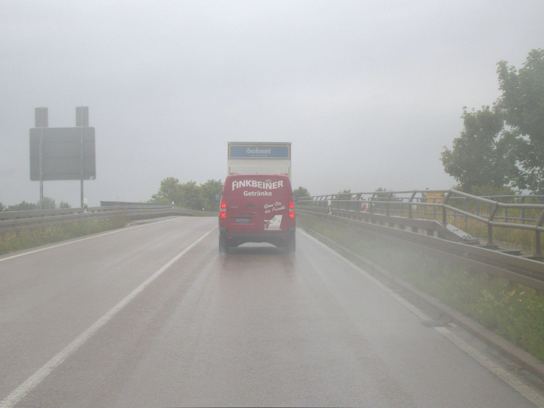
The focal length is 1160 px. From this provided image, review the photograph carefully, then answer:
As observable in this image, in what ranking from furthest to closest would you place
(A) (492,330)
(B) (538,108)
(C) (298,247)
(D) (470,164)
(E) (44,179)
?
(D) (470,164) > (E) (44,179) > (B) (538,108) > (C) (298,247) > (A) (492,330)

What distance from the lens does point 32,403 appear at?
809 centimetres

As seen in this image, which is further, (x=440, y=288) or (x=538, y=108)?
(x=538, y=108)

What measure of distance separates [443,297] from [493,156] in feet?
146

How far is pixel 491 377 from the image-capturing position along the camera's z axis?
9.47m

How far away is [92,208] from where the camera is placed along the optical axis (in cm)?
4514

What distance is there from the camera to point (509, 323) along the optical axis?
11600mm

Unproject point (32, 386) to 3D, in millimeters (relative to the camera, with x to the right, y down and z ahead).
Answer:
(-1825, 1376, 8839)

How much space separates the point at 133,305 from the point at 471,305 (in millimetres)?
4291

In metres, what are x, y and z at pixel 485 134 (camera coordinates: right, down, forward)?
(10.77, -3.52, 59.04)

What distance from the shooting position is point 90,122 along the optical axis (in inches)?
2097

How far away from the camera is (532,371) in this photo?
31.7 ft

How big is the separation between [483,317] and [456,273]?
434 cm

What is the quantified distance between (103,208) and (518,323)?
38736mm

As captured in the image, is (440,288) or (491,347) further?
(440,288)

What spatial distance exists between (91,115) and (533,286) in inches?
1666

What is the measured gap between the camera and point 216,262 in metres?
23.9

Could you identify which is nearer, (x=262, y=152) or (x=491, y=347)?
(x=491, y=347)

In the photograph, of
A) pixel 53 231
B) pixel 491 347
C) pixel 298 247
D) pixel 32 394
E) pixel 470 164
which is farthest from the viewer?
pixel 470 164

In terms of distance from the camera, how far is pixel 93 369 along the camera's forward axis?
9750mm

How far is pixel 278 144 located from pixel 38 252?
2007cm

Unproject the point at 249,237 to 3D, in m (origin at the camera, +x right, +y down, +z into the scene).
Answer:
(-0.53, 0.77, 26.89)

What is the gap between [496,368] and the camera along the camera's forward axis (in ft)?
32.9
